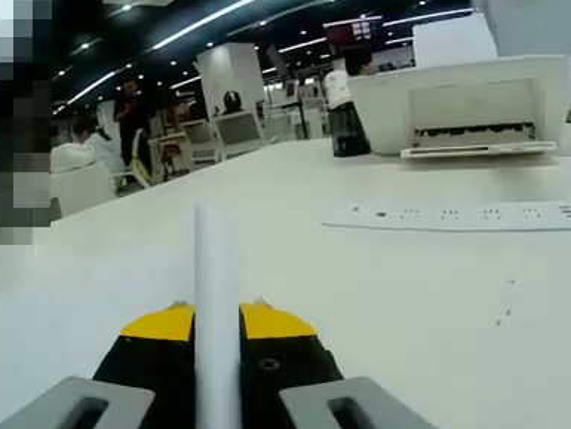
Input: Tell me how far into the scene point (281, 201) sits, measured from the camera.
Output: 40.9 cm
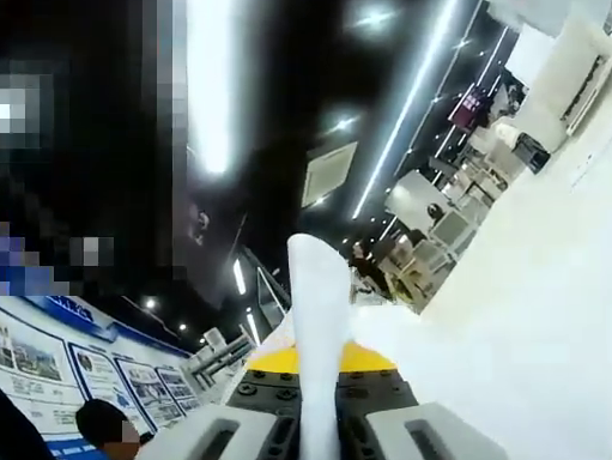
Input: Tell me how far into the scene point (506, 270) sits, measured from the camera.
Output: 28.6 cm
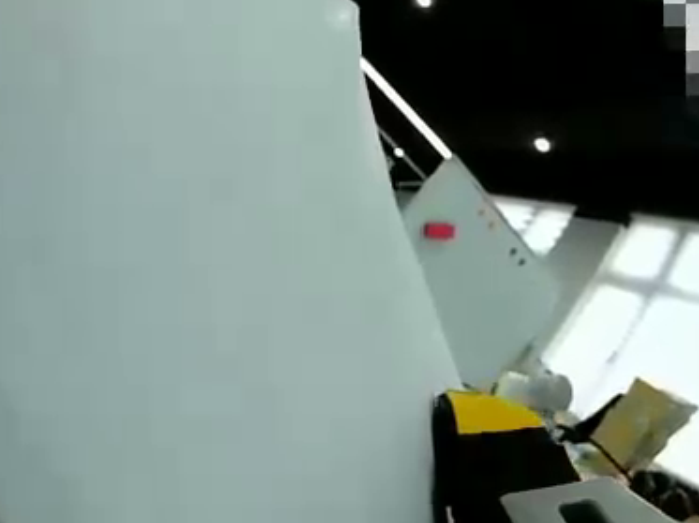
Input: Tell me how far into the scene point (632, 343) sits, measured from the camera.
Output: 219.3 cm
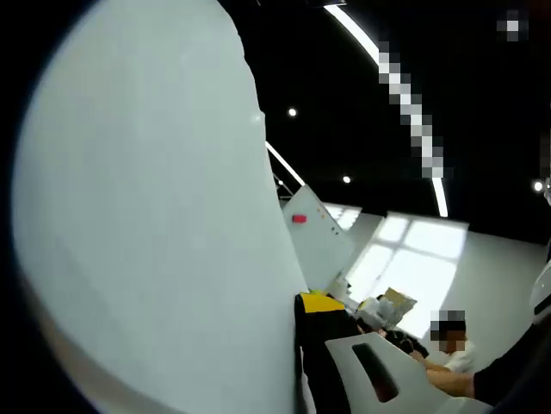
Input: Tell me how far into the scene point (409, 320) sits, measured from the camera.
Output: 159.3 cm
